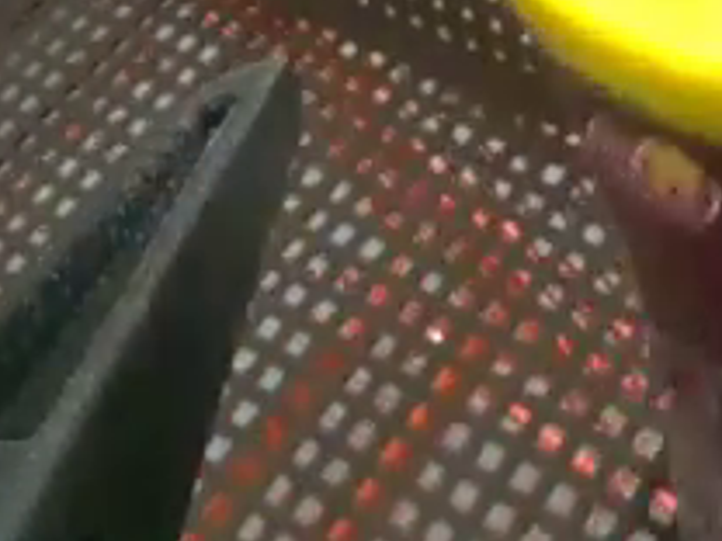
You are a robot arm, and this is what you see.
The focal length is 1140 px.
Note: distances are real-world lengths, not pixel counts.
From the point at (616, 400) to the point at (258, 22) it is 182 millimetres.
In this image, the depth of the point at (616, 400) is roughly 283 millimetres.
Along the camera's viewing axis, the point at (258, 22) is 386 millimetres out.
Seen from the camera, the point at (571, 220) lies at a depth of 309 millimetres.
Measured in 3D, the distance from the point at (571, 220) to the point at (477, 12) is 63 millimetres.
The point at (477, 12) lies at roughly 309 millimetres from the camera.
